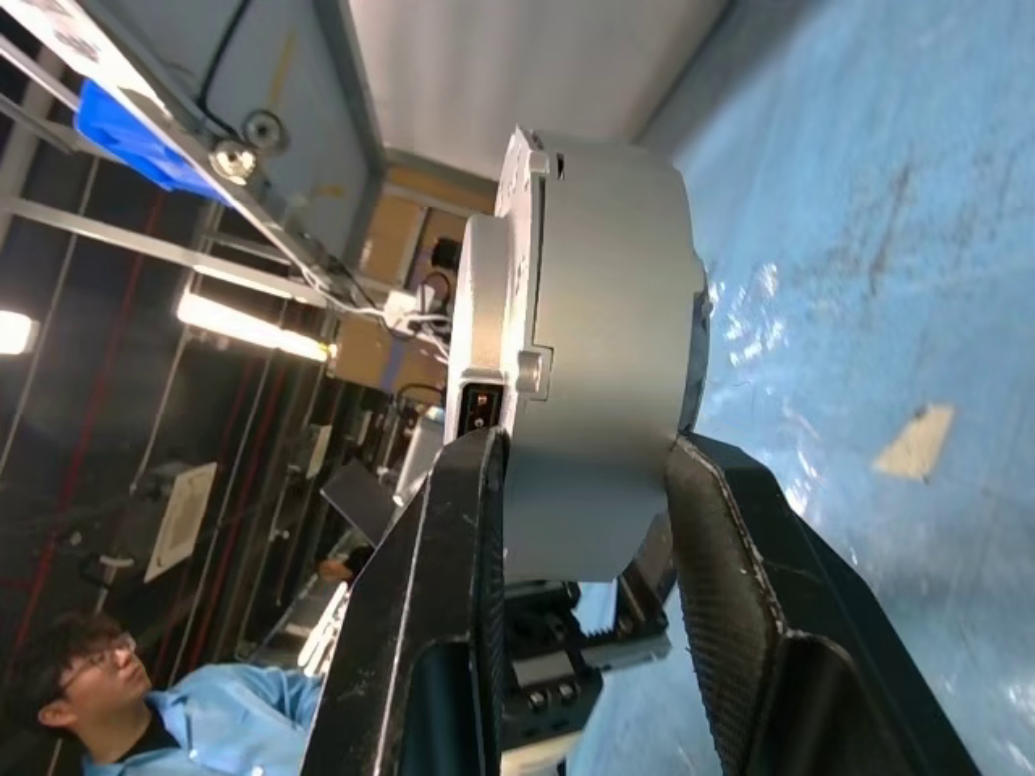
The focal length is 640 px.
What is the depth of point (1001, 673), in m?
0.156
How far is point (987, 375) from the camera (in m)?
0.185
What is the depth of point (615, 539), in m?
0.108
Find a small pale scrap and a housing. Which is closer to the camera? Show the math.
Small pale scrap: at (916, 445), depth ≈ 20.3 cm
Housing: at (592, 372), depth ≈ 9.4 cm
Comparison: 9.4 < 20.3
Closer to the camera: housing
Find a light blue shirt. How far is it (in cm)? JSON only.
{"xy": [240, 716], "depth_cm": 111.3}
